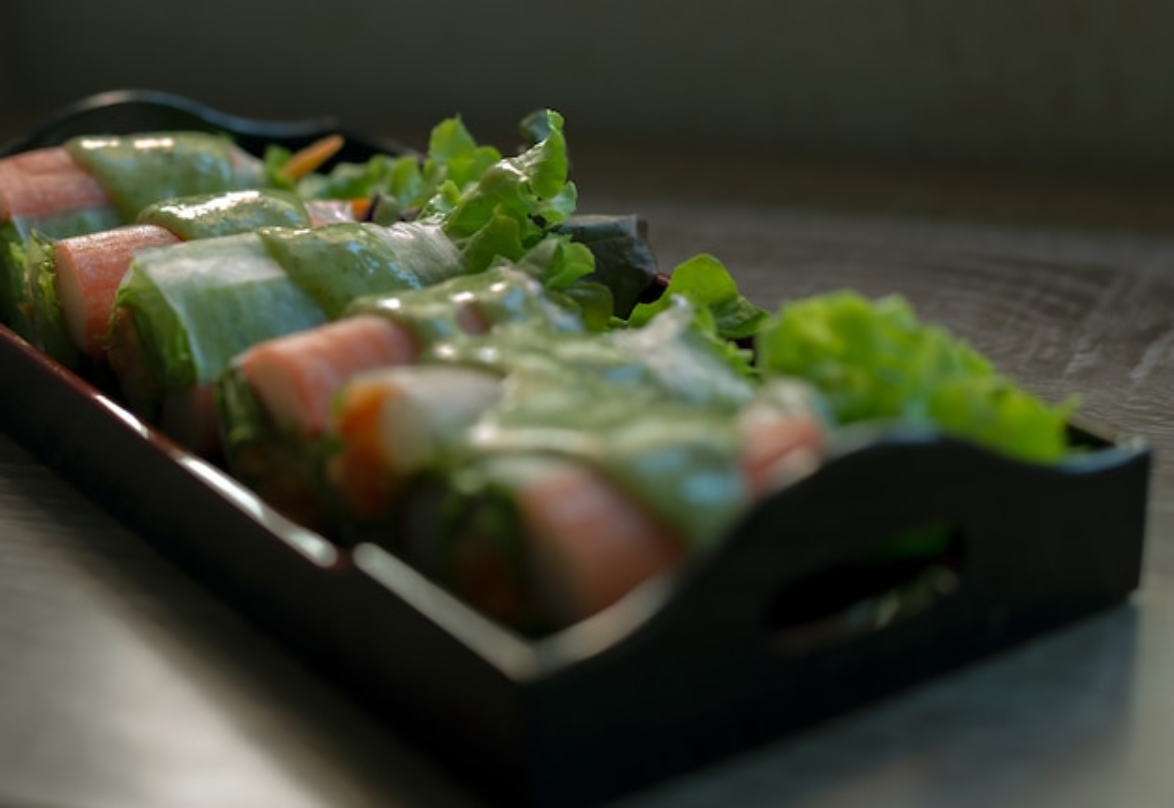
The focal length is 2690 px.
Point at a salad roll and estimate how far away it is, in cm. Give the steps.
Position in the image: (346, 349)
Edge pixels: (225, 443), (529, 274)
Size in the image = √((529 - 225)² + (443 - 274)²) = 348 px
True size ≈ 8.5 cm
Depth = focal length × true size / size in the image = 2690 × 8.5 / 348 = 65.7 cm
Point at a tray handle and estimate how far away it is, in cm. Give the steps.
Position in the image: (955, 587)
Edge pixels: (617, 643), (1143, 501)
Size in the image = √((1143 - 617)² + (643 - 501)²) = 545 px
True size ≈ 12.0 cm
Depth = focal length × true size / size in the image = 2690 × 12.0 / 545 = 59.2 cm
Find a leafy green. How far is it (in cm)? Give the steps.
Position in the image: (906, 374)
Edge pixels: (767, 321), (1064, 437)
Size in the image = √((1064 - 767)² + (437 - 321)²) = 319 px
True size ≈ 7.3 cm
Depth = focal length × true size / size in the image = 2690 × 7.3 / 319 = 61.6 cm
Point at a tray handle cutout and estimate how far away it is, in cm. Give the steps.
Position in the image: (867, 591)
Edge pixels: (769, 636), (963, 546)
Size in the image = √((963 - 769)² + (636 - 546)²) = 214 px
True size ≈ 4.8 cm
Depth = focal length × true size / size in the image = 2690 × 4.8 / 214 = 60.3 cm
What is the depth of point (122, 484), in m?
0.704
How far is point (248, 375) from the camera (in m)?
0.660
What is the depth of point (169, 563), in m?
0.686
